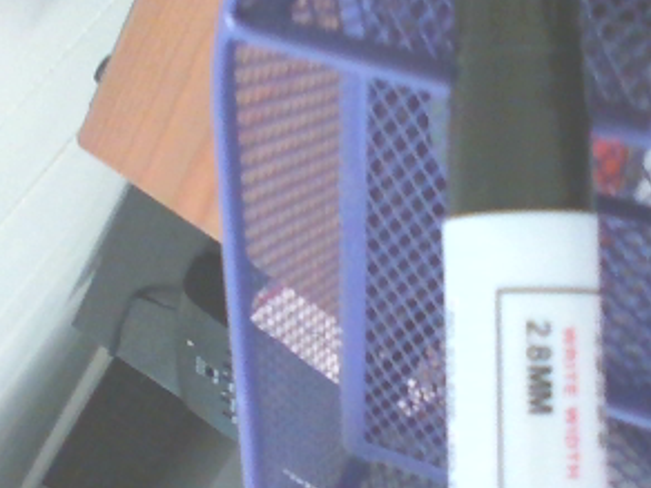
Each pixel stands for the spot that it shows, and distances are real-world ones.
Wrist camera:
Q: distance between point <137, 451> and point <18, 313>?
1.252 metres
Quick one: point <224, 384> nearer the lens than point <1, 81>? Yes or no?
no
Checking: how far is point <123, 145> from my camera right now?
0.339 metres
What's the distance to point <18, 313> from the camera position?
0.727 metres
Less than 3 metres from the camera: is that where point <137, 451> is? Yes or no?
yes
Check if point <297, 444> is closer to camera than point <125, 480>. Yes or no?
yes
distance point <125, 480> and point <224, 384>
1.239 metres
